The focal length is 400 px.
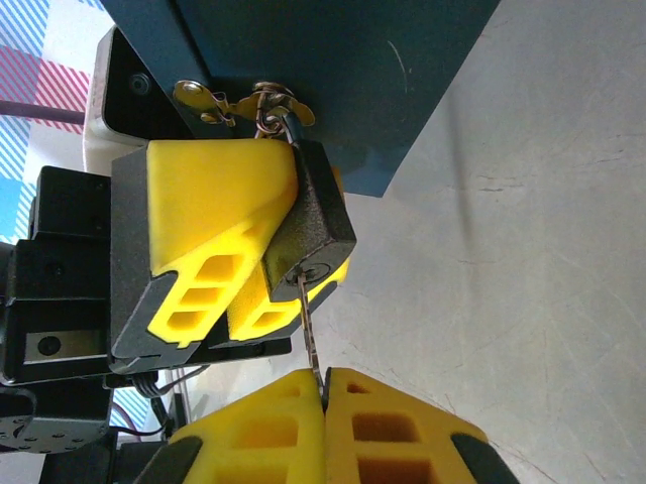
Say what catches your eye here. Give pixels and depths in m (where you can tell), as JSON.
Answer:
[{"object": "key", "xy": [309, 328]}, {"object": "padlock", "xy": [313, 227], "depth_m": 0.085}]

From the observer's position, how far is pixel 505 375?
12.3 cm

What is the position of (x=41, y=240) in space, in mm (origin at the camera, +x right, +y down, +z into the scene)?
(-86, -1, 123)

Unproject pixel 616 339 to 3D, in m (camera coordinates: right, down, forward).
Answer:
(0.075, 0.024, 0.099)

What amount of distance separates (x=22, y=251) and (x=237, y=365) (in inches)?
9.87

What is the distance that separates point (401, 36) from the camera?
82 millimetres

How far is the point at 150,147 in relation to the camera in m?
0.10

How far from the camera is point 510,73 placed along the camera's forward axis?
142 mm

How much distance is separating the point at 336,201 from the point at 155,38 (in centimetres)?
5.2

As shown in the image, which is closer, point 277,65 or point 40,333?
point 277,65

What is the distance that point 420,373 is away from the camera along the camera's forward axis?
0.15 meters

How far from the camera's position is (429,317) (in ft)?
0.51

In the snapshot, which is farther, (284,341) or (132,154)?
(284,341)

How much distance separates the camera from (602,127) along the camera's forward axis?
0.11 metres

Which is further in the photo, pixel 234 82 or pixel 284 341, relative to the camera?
pixel 284 341

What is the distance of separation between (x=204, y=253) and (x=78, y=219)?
6.7cm

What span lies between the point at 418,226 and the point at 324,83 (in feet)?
0.30

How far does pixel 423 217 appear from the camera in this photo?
0.557 feet
